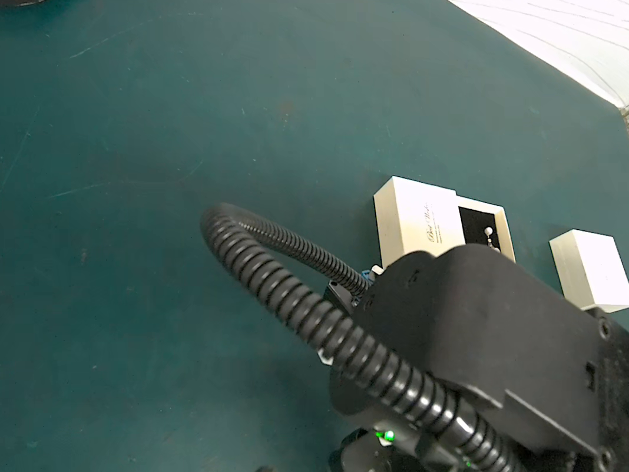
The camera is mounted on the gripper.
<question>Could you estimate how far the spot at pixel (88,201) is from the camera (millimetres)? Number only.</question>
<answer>283</answer>
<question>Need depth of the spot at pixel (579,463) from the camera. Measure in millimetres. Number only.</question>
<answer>91</answer>
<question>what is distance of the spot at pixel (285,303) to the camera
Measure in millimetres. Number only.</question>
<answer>97</answer>
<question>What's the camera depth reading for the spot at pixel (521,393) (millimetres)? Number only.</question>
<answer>90</answer>
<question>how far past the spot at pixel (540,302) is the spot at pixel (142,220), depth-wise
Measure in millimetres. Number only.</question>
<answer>185</answer>
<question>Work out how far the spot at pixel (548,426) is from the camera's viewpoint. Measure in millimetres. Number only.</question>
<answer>89</answer>
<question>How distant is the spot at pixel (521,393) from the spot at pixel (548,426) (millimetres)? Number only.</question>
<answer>11</answer>
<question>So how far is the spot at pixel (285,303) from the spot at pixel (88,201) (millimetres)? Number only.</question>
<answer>234</answer>
